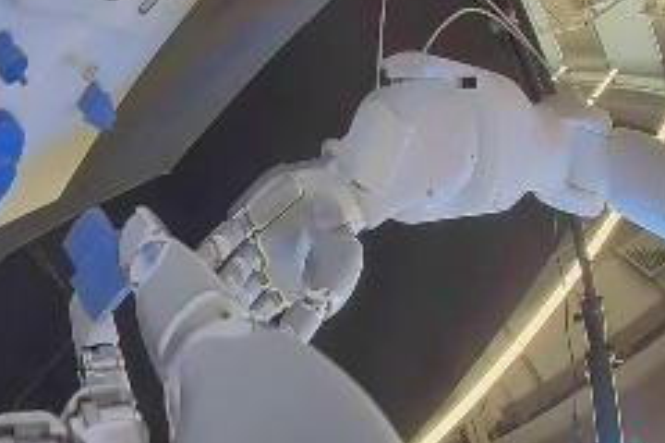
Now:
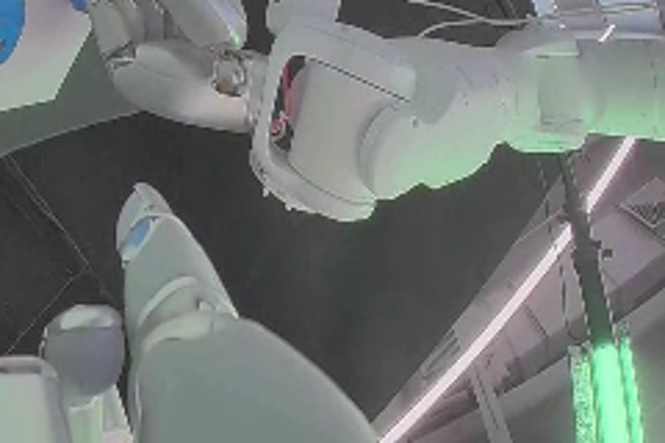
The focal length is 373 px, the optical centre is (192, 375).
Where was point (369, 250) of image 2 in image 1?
[375, 315]
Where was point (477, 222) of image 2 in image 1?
[484, 287]
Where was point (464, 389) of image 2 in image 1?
[458, 433]
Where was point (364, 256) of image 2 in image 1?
[369, 321]
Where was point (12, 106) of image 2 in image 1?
[10, 220]
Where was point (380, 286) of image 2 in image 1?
[384, 351]
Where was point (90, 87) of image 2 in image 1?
[98, 174]
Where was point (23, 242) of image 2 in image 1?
[21, 302]
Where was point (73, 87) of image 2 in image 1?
[80, 180]
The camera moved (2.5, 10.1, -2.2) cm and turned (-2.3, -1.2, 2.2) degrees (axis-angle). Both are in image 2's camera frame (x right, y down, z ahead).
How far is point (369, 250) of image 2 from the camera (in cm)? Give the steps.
Match in image 1: (375, 315)
Lens distortion: too large to triangulate
Depth by eye: about 106.2 cm
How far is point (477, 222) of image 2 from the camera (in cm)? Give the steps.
Match in image 1: (484, 287)
Lens distortion: too large to triangulate
Depth by eye: about 102.3 cm
